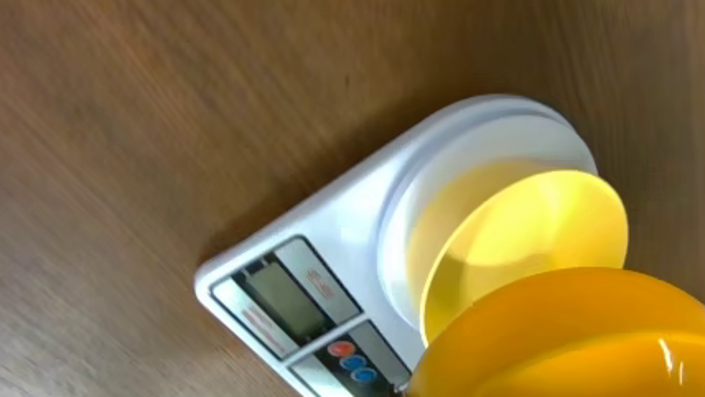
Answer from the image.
What is the depth value of pixel <312, 323>?
11.8 in

How far away from the viewer does pixel <364, 79> sit?
10.7 in

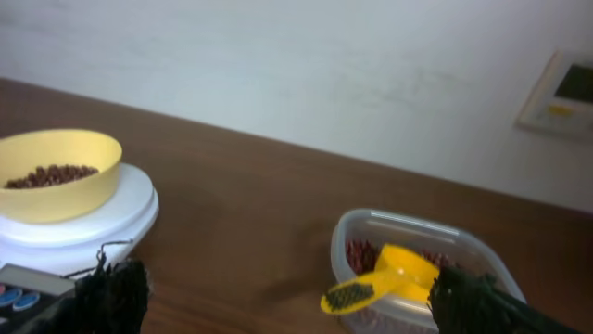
What is the depth value of pixel <185, 266>?
12.1 in

How far away from the viewer does pixel <464, 312> sit?
3.1 in

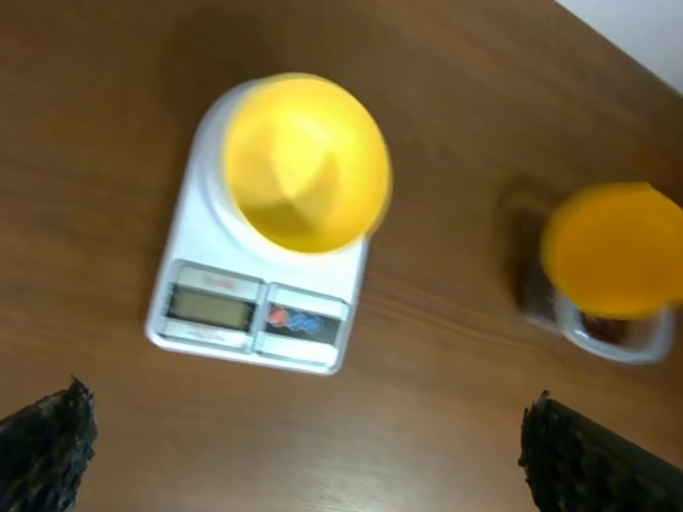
What is the depth value of pixel <653, 232>?
9.4 in

How far away from the viewer does pixel <194, 441> sit?
13.4 in

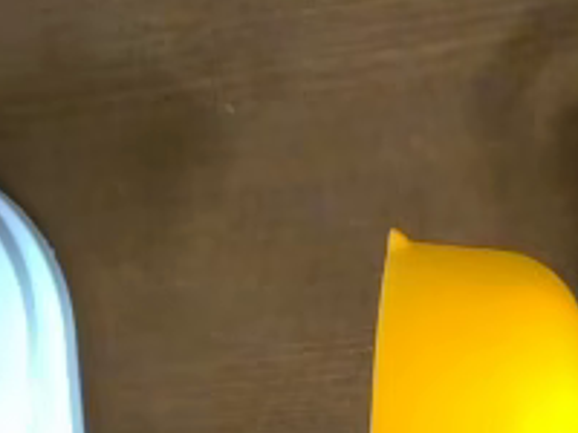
What is the depth value of pixel <507, 90>?
13.7 in

How far away from the viewer does pixel <377, 304> sit?
13.5 in

